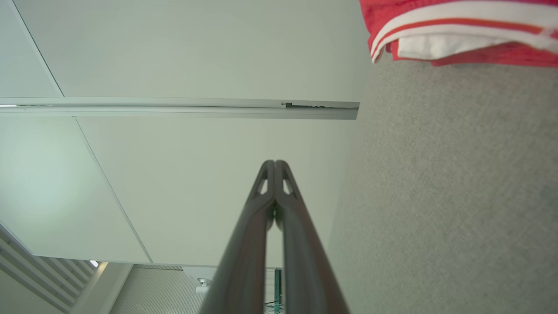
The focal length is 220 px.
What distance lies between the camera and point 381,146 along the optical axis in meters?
0.285

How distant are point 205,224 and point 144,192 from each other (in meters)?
0.323

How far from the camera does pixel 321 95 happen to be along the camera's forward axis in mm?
695

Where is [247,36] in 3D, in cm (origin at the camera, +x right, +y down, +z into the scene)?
(-8.5, -33.2, 59.7)

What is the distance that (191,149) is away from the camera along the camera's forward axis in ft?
2.710

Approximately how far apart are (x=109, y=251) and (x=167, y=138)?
1017 millimetres

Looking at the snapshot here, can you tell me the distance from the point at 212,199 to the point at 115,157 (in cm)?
42.8

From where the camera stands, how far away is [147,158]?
85.8cm

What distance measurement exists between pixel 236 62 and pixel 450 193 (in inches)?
24.40

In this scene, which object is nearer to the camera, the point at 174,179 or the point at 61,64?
the point at 61,64

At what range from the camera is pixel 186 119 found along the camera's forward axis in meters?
0.753

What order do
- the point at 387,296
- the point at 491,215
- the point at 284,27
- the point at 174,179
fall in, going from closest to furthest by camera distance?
the point at 491,215 < the point at 387,296 < the point at 284,27 < the point at 174,179

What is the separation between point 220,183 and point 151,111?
1.256 ft

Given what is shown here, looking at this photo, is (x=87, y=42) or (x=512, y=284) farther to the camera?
(x=87, y=42)

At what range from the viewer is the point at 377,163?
293 mm

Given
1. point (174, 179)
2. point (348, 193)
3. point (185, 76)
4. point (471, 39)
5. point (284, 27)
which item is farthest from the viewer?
point (174, 179)

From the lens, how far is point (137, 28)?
0.584m

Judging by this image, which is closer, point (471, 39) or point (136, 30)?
point (471, 39)

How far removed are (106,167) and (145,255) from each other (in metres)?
0.694

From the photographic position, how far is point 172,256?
50.22 inches

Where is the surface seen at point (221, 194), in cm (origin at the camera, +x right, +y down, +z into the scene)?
(-25.5, 17.5, 96.3)

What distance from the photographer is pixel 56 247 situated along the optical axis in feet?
4.192

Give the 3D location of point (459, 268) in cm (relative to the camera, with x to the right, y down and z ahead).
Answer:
(13.9, 8.7, 15.9)
